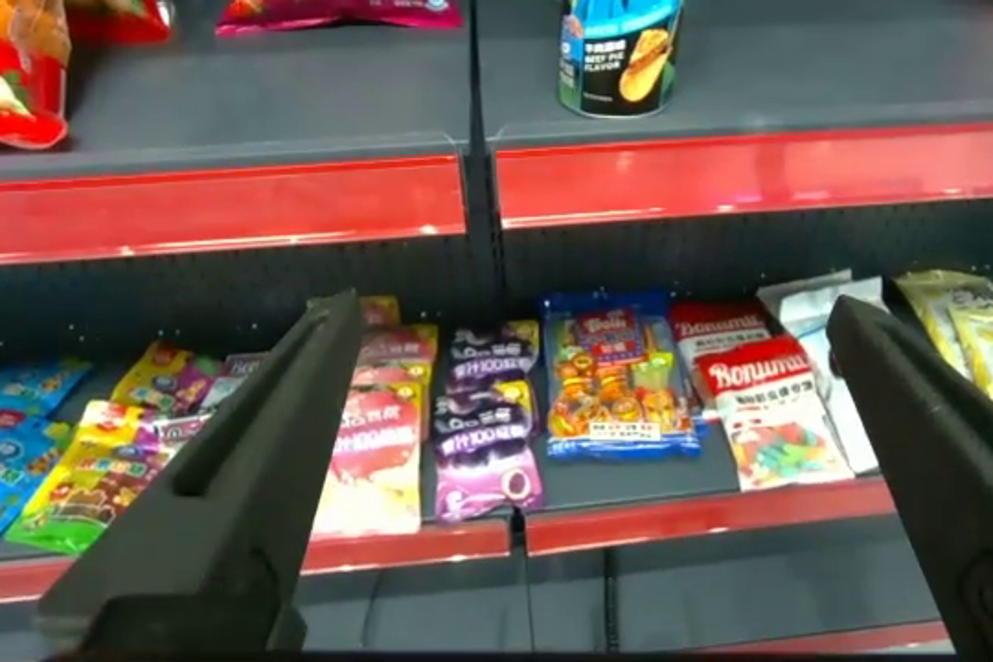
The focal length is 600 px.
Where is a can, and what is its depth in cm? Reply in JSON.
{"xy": [618, 34], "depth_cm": 29.2}
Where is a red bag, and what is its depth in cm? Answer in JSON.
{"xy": [30, 89], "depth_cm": 30.7}
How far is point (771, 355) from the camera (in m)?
0.690
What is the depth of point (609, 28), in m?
0.291
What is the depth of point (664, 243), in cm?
75.3
